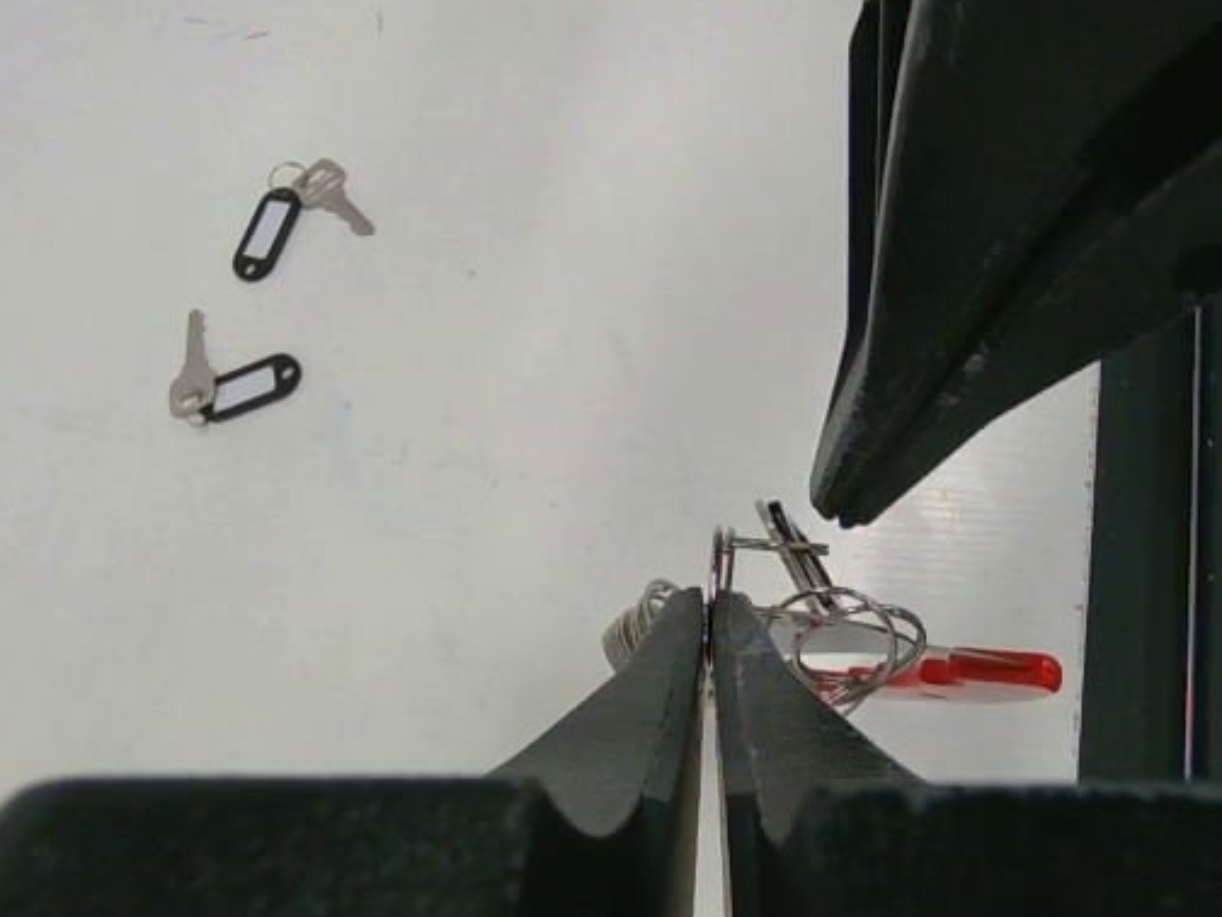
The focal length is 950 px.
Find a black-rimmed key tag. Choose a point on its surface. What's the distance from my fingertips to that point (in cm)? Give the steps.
Where the fingertips would meet: pixel (707, 612), depth ≈ 14.9 cm
Black-rimmed key tag: pixel (280, 209), depth ≈ 43.6 cm
Forward = object depth - fingertip depth = 43.6 - 14.9 = 28.7 cm
Right of the fingertips ≈ -20.0 cm
Down from the fingertips ≈ -15.2 cm
Straight-line distance = sqrt(forward^2 + right^2 + down^2) = sqrt(28.7^2 + (-20.0)^2 + (-15.2)^2) = 38.1 cm
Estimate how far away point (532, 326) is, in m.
0.398
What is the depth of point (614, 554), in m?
0.361
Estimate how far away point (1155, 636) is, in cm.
32.2
